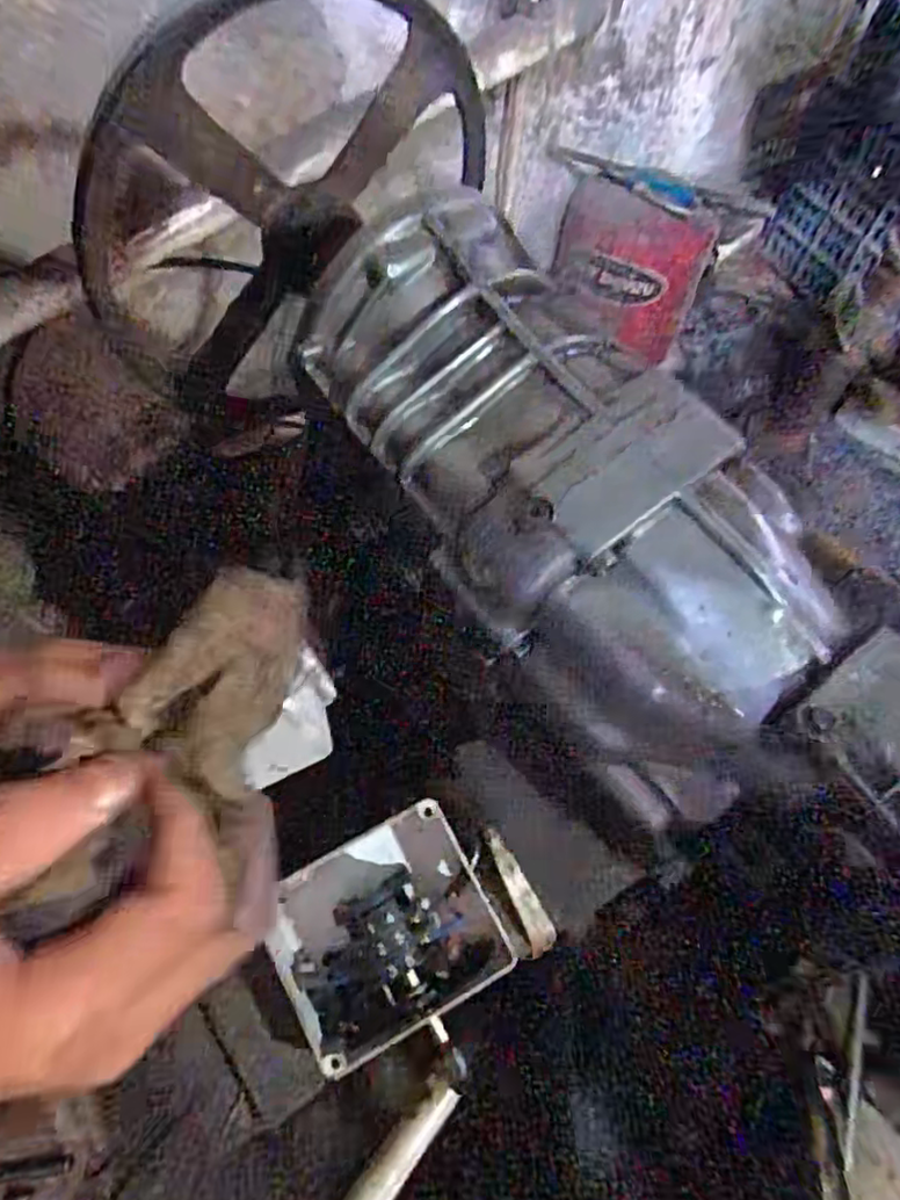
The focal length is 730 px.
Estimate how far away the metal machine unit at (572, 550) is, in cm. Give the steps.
Edges: (386, 209), (783, 792)
Actual size ≈ 42.9 cm
Size in the image = √((783 − 386)² + (792 − 209)²) = 705 px
Depth = focal length × actual size ÷ size in the image = 730 × 42.9 ÷ 705 = 44.4 cm
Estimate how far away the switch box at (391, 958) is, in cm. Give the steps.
Edges: (284, 992), (478, 882)
Actual size ≈ 13.9 cm
Size in the image = √((478 − 284)² + (992 − 882)²) = 223 px
Depth = focal length × actual size ÷ size in the image = 730 × 13.9 ÷ 223 = 45.5 cm
